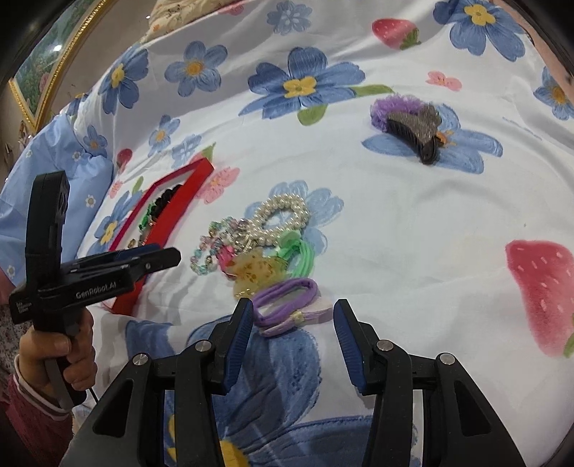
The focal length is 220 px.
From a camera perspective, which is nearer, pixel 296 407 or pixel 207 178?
pixel 296 407

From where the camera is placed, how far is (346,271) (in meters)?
0.154

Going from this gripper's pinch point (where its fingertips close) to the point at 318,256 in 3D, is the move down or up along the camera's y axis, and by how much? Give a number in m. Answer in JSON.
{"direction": "up", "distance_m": 0.028}

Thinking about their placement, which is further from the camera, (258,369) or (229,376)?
(258,369)

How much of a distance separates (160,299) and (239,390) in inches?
6.14

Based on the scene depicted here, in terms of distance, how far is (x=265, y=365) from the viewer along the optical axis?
0.366 feet

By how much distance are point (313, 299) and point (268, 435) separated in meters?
0.094

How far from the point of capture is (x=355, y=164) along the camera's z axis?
21.4 cm

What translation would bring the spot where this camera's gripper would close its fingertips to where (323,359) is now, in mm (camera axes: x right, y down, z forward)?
(16, 24, -23)

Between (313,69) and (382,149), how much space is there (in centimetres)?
35.9

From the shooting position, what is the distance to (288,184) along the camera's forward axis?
238mm

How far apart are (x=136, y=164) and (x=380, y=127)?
710mm

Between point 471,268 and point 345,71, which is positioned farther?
point 345,71

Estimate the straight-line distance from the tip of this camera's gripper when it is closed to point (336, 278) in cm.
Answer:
4.2

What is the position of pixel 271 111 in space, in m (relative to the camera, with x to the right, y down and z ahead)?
(-0.039, -0.265, 0.377)

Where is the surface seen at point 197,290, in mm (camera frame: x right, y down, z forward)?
(-92, 43, 200)

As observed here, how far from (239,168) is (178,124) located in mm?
385

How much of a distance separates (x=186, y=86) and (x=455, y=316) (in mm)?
688

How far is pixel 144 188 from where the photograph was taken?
1.563 ft

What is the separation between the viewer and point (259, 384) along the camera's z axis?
10.8 cm

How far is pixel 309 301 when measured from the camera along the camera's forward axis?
0.451ft

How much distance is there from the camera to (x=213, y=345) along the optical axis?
0.252 feet

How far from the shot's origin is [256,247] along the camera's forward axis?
20.3 centimetres

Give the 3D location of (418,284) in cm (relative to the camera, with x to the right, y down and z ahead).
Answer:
(8.2, 2.5, 12.5)

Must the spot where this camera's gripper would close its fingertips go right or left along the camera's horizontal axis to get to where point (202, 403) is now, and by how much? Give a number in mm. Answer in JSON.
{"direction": "left", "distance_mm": 27}

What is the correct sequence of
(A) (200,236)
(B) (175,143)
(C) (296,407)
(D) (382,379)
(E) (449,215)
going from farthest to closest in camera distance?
1. (B) (175,143)
2. (A) (200,236)
3. (E) (449,215)
4. (C) (296,407)
5. (D) (382,379)

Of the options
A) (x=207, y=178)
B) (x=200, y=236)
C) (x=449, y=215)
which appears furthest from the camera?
(x=207, y=178)
